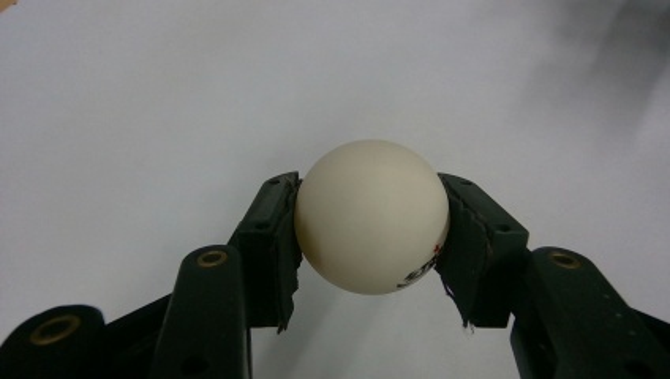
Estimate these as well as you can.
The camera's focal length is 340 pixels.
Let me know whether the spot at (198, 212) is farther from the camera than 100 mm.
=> yes
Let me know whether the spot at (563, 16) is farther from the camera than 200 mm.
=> yes
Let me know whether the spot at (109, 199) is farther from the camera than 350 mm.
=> no
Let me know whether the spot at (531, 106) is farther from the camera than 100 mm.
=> yes
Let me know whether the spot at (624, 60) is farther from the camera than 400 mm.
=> no
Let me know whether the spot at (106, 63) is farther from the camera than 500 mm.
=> no
